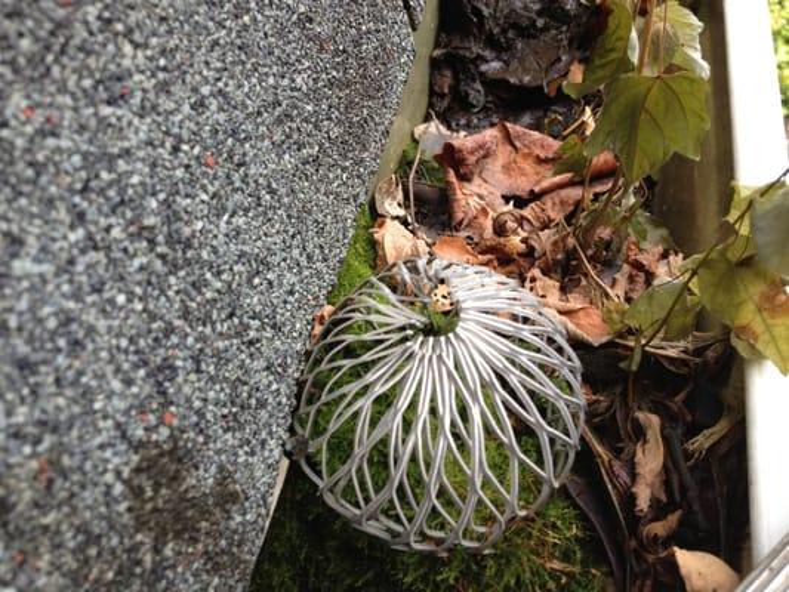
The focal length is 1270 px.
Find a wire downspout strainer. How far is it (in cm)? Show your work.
Pixel: (440, 406)
Edges: (387, 539), (493, 273)
Size in the image = sqrt((493 - 387)**2 + (539 - 273)**2) = 286 px
Actual size ~ 7.0 cm
Distance = focal length * actual size / size in the image = 1270 * 7.0 / 286 = 31.1 cm
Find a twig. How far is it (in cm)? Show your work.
Pixel: (410, 185)
Edges: (415, 233), (418, 145)
Size in the image = sqrt((418 - 415)**2 + (233 - 145)**2) = 88 px
Actual size ~ 2.7 cm
Distance = focal length * actual size / size in the image = 1270 * 2.7 / 88 = 39.0 cm
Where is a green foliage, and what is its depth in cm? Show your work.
Pixel: (652, 120)
Edges: (586, 153), (706, 92)
Size in the image = sqrt((706 - 586)**2 + (153 - 92)**2) = 135 px
Actual size ~ 3.5 cm
Distance = focal length * actual size / size in the image = 1270 * 3.5 / 135 = 32.9 cm
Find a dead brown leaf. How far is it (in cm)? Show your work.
Pixel: (493, 169)
Edges: (449, 199), (549, 136)
Size in the image = sqrt((549 - 449)**2 + (199 - 136)**2) = 118 px
Actual size ~ 3.8 cm
Distance = focal length * actual size / size in the image = 1270 * 3.8 / 118 = 40.9 cm
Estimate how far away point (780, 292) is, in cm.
32.0
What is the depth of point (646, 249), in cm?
39.4
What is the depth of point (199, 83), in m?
0.278
